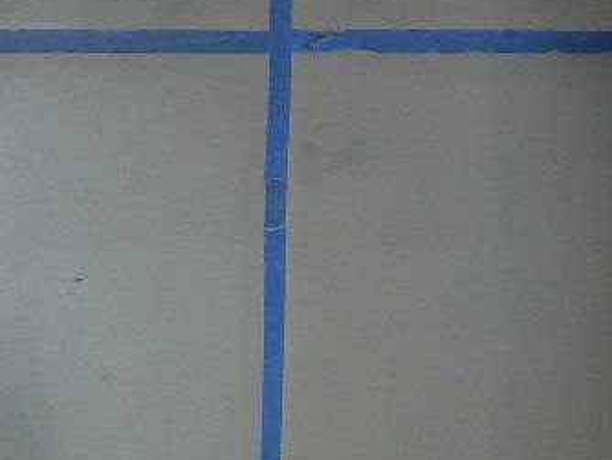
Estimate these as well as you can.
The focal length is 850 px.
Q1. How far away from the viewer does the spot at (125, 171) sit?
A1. It's roughly 38.8 cm from the lens.

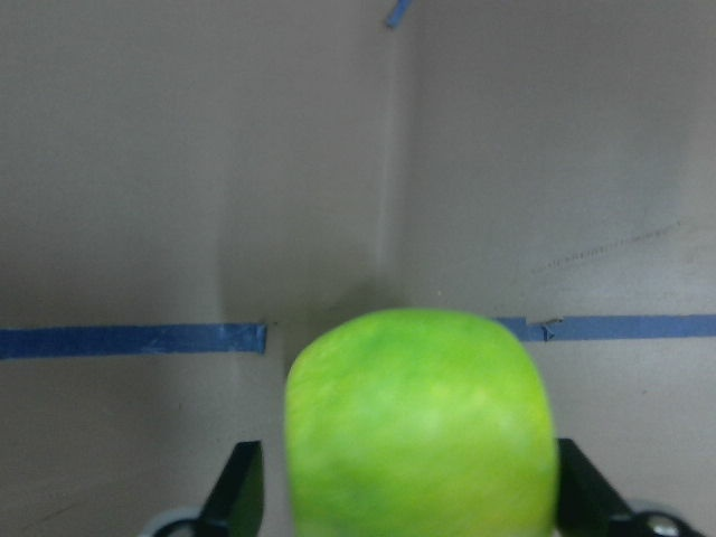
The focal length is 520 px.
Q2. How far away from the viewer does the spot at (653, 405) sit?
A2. It's roughly 23.8 cm from the lens.

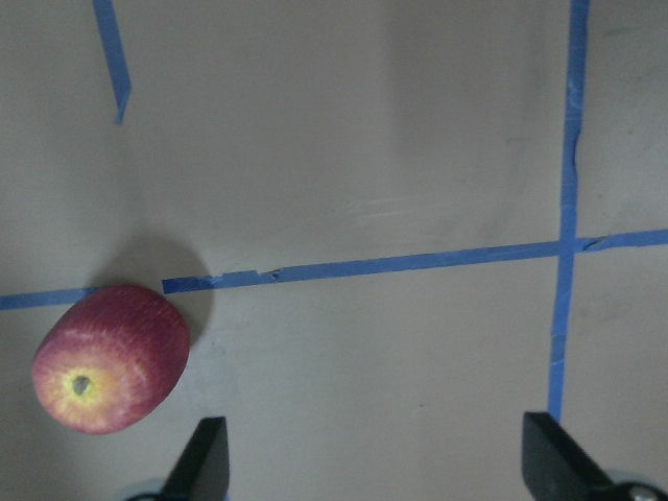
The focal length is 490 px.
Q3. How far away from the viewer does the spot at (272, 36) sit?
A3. It's roughly 25.1 cm from the lens.

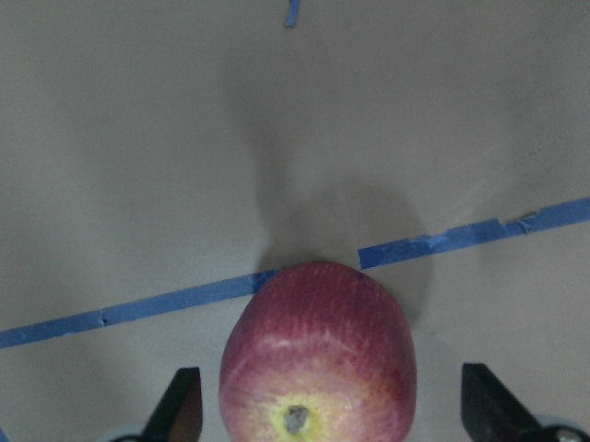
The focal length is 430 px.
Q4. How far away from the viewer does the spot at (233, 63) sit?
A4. It's roughly 16.8 cm from the lens.

